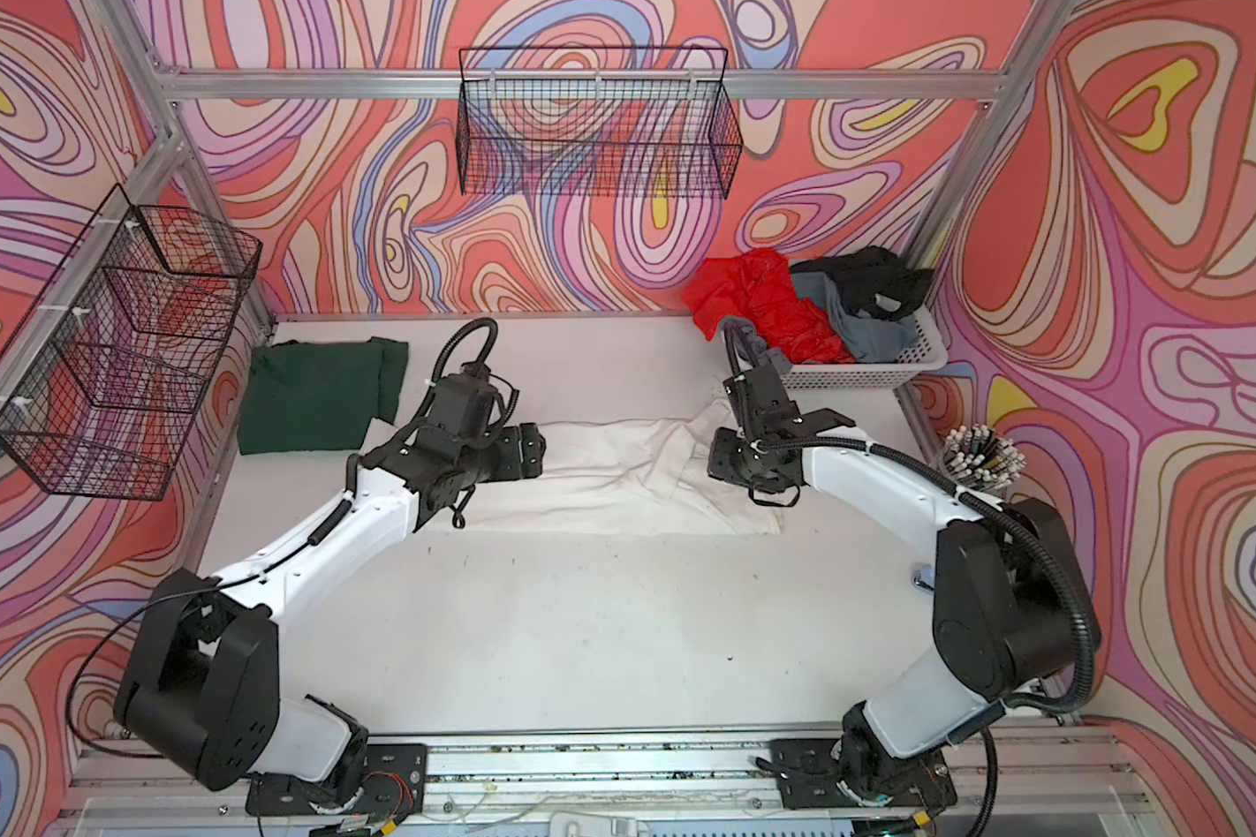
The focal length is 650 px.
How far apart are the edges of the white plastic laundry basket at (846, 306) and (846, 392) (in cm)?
14.4
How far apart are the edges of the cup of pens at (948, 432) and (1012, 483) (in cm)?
9.3
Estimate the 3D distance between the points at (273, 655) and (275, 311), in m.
0.957
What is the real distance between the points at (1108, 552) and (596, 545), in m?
0.623
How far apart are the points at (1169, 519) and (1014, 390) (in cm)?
26.5
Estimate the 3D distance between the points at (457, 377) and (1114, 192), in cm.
80.2
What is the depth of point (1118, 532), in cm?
75.6
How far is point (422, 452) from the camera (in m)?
0.632
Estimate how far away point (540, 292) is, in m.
1.258
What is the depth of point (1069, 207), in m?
0.837
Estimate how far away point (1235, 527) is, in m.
0.632
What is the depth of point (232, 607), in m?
0.449
